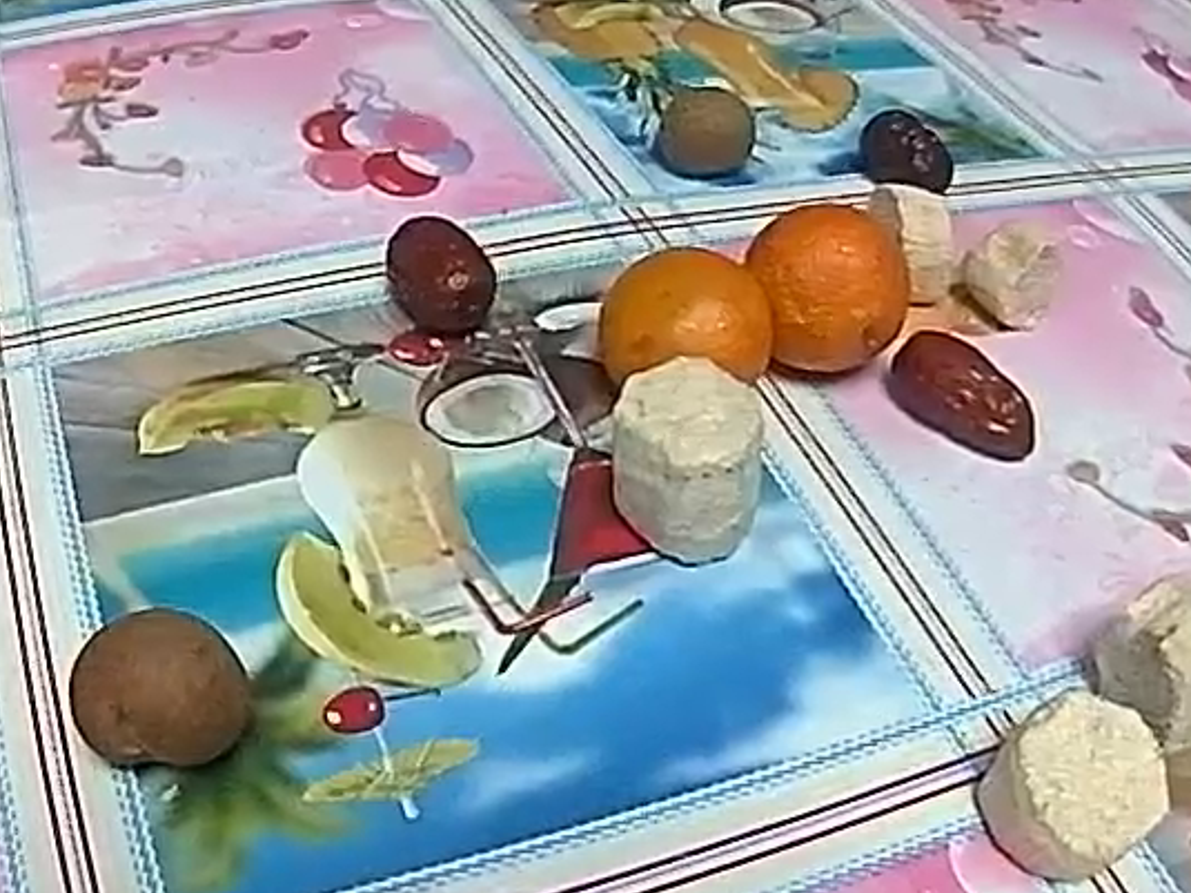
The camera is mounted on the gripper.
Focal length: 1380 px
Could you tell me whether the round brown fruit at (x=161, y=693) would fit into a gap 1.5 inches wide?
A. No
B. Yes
B
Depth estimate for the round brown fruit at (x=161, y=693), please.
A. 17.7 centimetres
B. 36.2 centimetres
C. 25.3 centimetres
A
